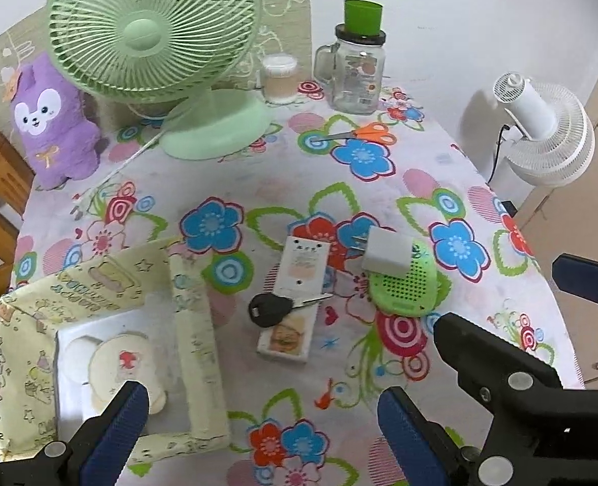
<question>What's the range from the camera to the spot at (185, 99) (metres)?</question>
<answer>0.49</answer>
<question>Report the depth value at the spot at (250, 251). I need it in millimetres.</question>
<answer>330</answer>
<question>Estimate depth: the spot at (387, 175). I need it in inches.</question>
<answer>16</answer>
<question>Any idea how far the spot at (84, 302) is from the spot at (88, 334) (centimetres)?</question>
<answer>6</answer>
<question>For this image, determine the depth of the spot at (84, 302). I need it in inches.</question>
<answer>9</answer>
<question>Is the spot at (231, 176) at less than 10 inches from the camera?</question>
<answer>No.</answer>
